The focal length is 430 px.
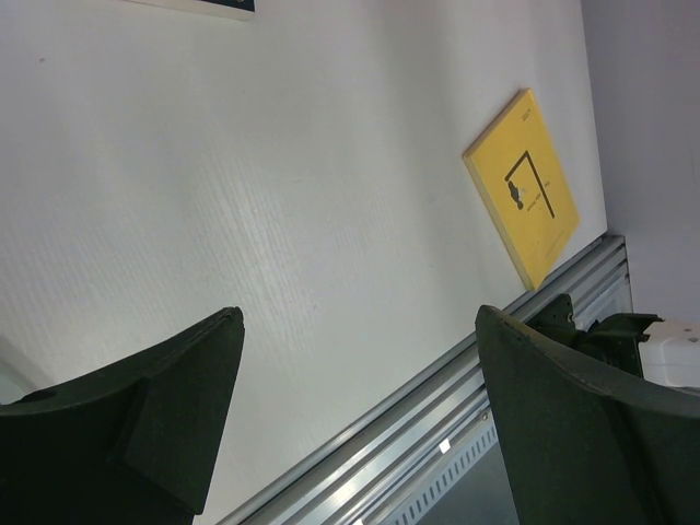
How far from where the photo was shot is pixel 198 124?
31.1 centimetres

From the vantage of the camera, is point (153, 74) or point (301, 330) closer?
point (153, 74)

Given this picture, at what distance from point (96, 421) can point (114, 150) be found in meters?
0.26

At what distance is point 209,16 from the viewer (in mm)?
310

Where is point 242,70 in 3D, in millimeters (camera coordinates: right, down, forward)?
(-88, -149, 328)

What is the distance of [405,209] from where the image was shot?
1.434 ft

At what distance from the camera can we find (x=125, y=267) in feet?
0.95

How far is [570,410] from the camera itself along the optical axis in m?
0.08

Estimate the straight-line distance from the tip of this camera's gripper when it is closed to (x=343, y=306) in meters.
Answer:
0.25

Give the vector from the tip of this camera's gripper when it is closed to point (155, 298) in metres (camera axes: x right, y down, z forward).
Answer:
(-0.143, 0.006, 0.152)

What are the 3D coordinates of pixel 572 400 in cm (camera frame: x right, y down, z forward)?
(4.1, 2.6, 8.0)

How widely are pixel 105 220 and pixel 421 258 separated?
0.968 feet

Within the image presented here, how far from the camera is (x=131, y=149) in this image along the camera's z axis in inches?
11.28

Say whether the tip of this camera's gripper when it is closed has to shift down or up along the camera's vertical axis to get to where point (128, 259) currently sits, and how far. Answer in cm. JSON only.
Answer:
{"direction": "up", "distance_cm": 2.1}

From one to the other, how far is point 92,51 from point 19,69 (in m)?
0.04

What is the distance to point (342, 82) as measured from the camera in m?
0.38

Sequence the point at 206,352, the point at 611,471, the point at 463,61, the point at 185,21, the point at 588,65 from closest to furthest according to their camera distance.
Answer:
the point at 611,471 → the point at 206,352 → the point at 185,21 → the point at 463,61 → the point at 588,65

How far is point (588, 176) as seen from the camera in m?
0.66

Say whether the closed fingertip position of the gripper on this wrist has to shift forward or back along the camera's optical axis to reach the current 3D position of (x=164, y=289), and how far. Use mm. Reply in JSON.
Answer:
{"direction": "forward", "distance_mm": 156}

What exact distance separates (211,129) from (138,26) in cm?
7.8

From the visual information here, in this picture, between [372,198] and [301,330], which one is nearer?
[301,330]

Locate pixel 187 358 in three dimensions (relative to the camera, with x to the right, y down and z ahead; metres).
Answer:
(-0.040, 0.023, 0.102)

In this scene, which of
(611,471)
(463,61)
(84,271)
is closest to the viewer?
(611,471)

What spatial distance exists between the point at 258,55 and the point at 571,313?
55.8 cm

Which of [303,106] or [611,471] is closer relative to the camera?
[611,471]

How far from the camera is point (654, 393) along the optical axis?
7.4 centimetres

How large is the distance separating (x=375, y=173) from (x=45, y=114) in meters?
0.26
